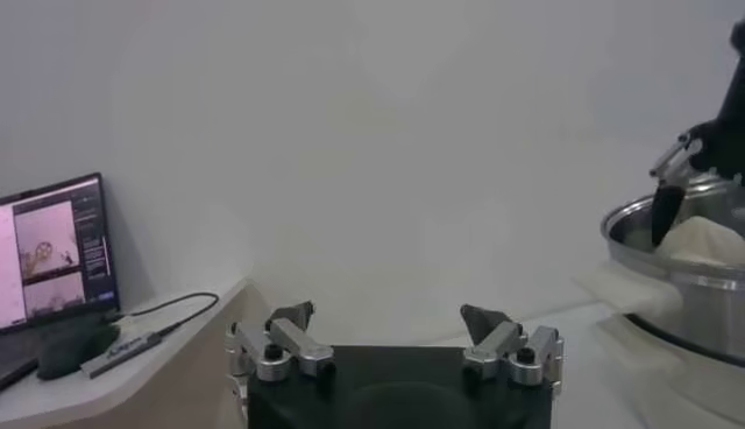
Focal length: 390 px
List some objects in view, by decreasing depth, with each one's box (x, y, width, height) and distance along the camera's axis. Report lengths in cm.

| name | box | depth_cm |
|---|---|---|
| black laptop | [0, 174, 119, 215] | 68.2 |
| black computer mouse | [37, 325, 83, 55] | 45.2 |
| white electric cooker | [576, 181, 169, 248] | 30.6 |
| silver metal pot | [602, 180, 143, 183] | 27.8 |

